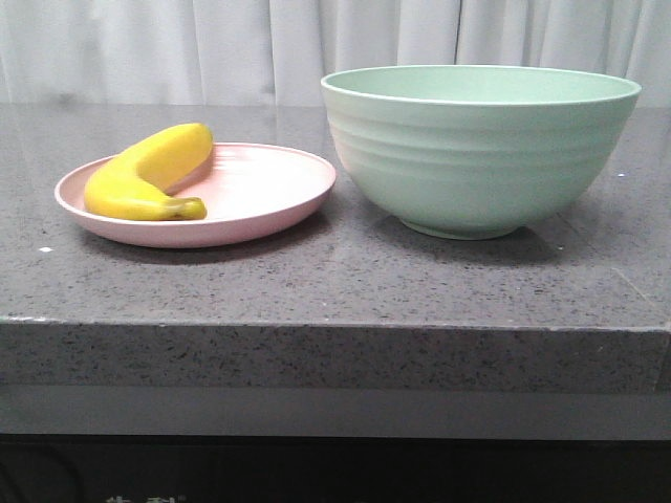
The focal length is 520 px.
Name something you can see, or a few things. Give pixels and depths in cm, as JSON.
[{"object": "pale grey-green curtain", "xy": [630, 39], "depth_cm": 81.4}]
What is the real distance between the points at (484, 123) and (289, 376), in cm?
16.1
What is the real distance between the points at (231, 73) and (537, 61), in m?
0.487
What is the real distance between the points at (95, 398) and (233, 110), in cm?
63.3
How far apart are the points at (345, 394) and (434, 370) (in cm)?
5.9
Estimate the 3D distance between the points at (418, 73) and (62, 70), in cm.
65.4
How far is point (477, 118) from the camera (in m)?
0.257
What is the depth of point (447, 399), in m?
0.293
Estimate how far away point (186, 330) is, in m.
0.255
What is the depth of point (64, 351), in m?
0.261
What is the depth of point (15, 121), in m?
0.867
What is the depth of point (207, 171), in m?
0.465
